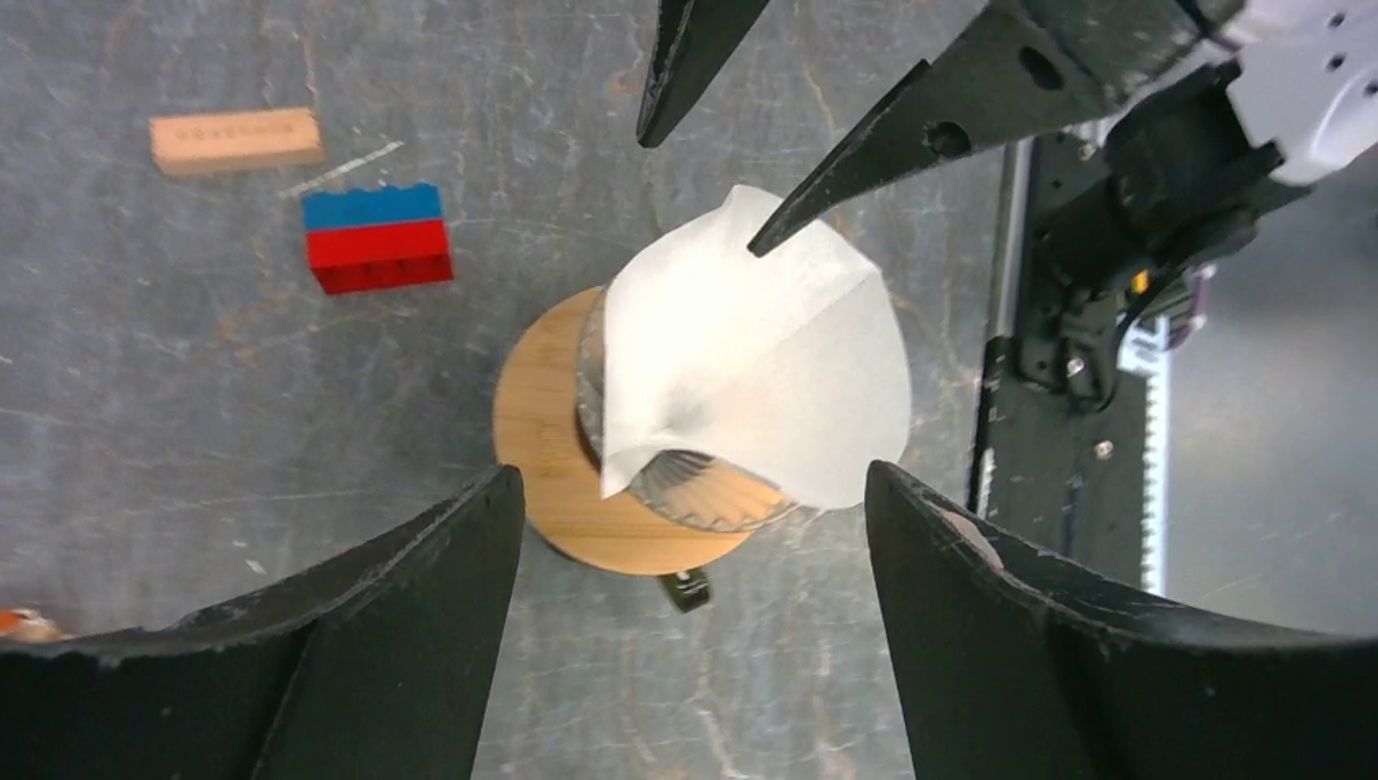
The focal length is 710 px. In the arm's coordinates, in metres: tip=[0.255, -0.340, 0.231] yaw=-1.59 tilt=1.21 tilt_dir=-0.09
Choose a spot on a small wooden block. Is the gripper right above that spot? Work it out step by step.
Small wooden block: pixel (255, 138)
Going straight down, the gripper lands at: (628, 544)
Error right in the picture ≈ -0.189 m
Error up in the picture ≈ 0.207 m
Picture right, in the arm's axes = (cos(yaw), sin(yaw)) = (cos(-1.59), sin(-1.59)) = (-0.019, -1.000)
Picture up, in the arm's axes = (-sin(yaw), cos(yaw)) = (1.000, -0.019)
Move = error right × picture right + error up × picture up = -0.189 × (-0.019, -1.000) + 0.207 × (1.000, -0.019) = (0.211, 0.185) m
New position = tip + move = (0.255, -0.340) + (0.211, 0.185) = (0.466, -0.155) m
Length of the move = √(0.211² + 0.185²) = 0.281 m
Lined up (within 0.02 m)? 0.281 ≥ 0.02, so no
